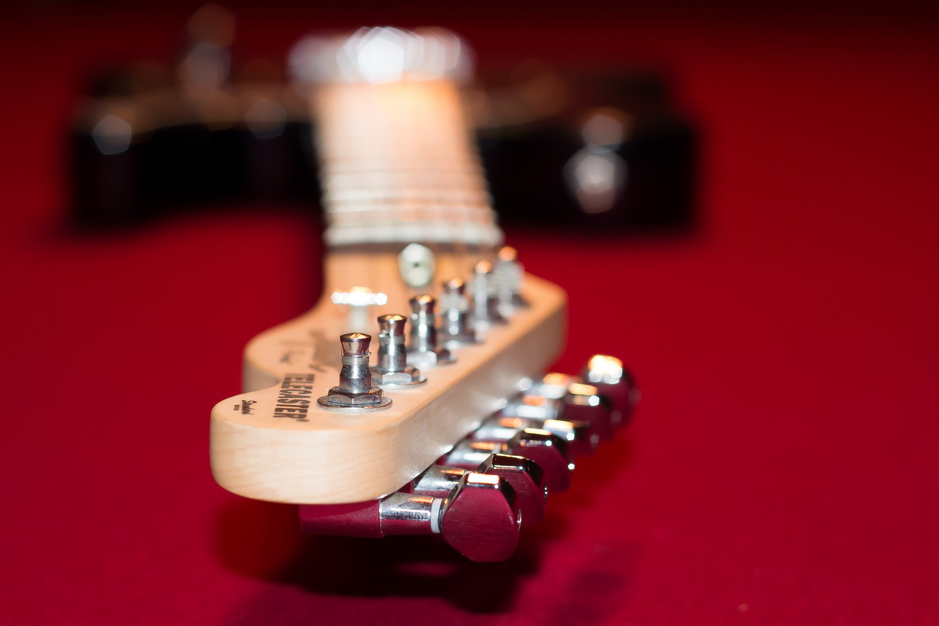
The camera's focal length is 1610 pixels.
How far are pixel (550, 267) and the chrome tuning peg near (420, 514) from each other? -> 11.9 in
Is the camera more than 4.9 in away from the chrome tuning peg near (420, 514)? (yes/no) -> yes
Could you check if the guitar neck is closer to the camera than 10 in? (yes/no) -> no
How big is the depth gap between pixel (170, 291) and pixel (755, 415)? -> 4.7 in
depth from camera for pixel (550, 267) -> 22.7 in
